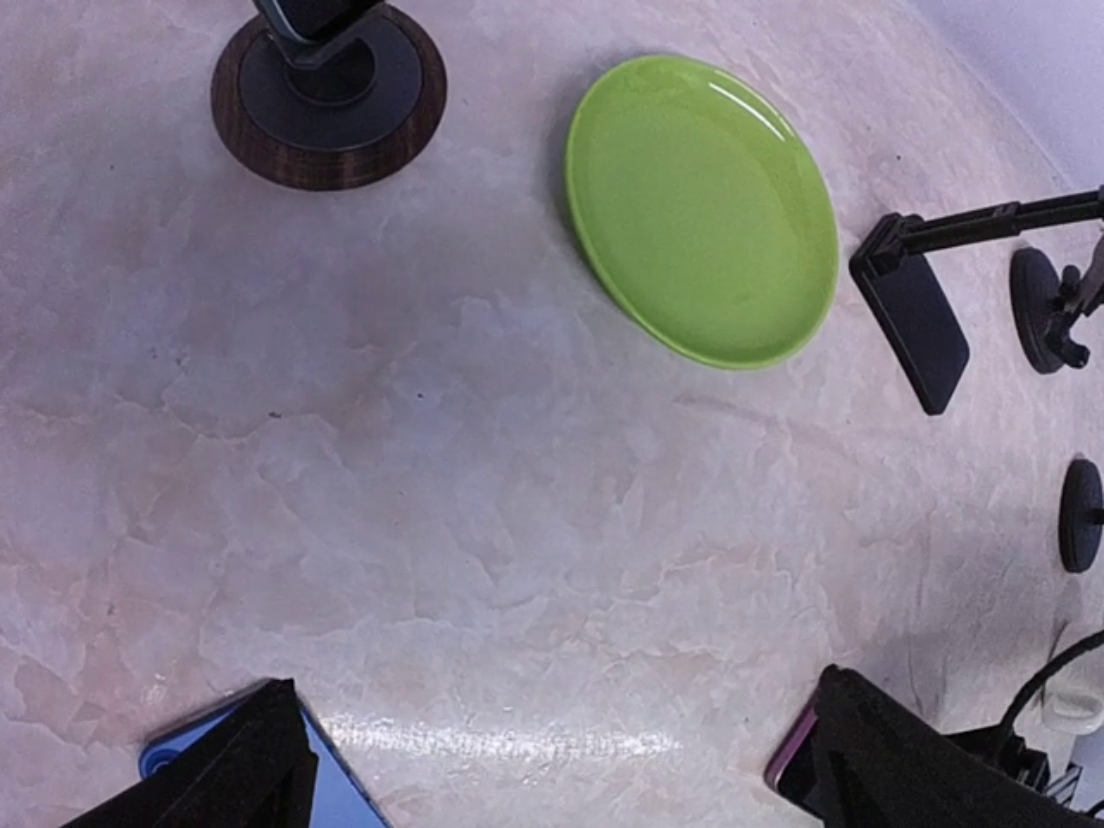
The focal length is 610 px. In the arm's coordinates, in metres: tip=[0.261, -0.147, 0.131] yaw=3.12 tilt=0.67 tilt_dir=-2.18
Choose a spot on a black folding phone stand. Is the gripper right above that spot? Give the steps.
Black folding phone stand: at (894, 276)
Spot straight below the gripper: (418, 589)
Error right in the picture: about 0.267 m
Error up in the picture: about 0.146 m
Picture right, in the arm's axes = (cos(yaw), sin(yaw)) = (cos(3.12), sin(3.12)) = (-1.000, 0.022)
Picture up, in the arm's axes = (-sin(yaw), cos(yaw)) = (-0.022, -1.000)
Move = error right * picture right + error up * picture up = 0.267 * (-1.000, 0.022) + 0.146 * (-0.022, -1.000) = (-0.270, -0.140) m
New position = tip + move = (0.261, -0.147) + (-0.270, -0.140) = (-0.009, -0.287) m
Distance to move = sqrt((-0.270)^2 + (-0.140)^2) = 0.304 m
Lined up (within 0.02 m)? 0.304 >= 0.02, so no
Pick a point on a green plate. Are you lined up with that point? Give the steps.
Green plate: at (702, 216)
Spot straight below the gripper: (418, 589)
Error right in the picture: about 0.126 m
Error up in the picture: about 0.154 m
Picture right, in the arm's axes = (cos(yaw), sin(yaw)) = (cos(3.12), sin(3.12)) = (-1.000, 0.022)
Picture up, in the arm's axes = (-sin(yaw), cos(yaw)) = (-0.022, -1.000)
Move = error right * picture right + error up * picture up = 0.126 * (-1.000, 0.022) + 0.154 * (-0.022, -1.000) = (-0.129, -0.151) m
New position = tip + move = (0.261, -0.147) + (-0.129, -0.151) = (0.132, -0.298) m
Distance to move = sqrt((-0.129)^2 + (-0.151)^2) = 0.199 m
Lined up (within 0.02 m)? 0.199 >= 0.02, so no
